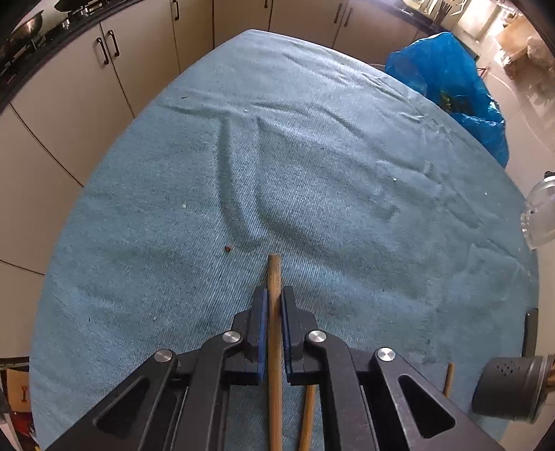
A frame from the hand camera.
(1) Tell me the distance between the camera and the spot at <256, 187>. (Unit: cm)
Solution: About 15.1 cm.
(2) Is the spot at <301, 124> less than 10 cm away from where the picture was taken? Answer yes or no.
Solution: No.
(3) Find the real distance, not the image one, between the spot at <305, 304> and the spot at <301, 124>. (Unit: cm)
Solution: About 14.7 cm.
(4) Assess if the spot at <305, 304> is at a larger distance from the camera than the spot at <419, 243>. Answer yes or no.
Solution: No.
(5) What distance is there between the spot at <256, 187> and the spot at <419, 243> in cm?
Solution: About 14.0 cm.
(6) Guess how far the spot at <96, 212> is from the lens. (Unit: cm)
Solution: About 12.5 cm.
